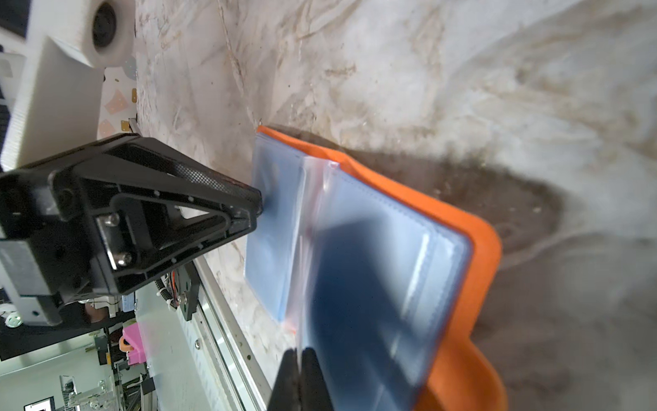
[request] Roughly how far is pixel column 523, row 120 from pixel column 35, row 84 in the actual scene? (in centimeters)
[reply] 17 cm.
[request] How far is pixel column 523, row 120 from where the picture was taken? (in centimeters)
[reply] 8 cm.
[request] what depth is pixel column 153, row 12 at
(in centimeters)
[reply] 32 cm.
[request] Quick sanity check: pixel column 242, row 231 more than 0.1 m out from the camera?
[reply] Yes.
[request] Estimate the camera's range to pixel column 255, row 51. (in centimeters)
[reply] 17 cm.
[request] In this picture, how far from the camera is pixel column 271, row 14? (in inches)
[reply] 6 in.
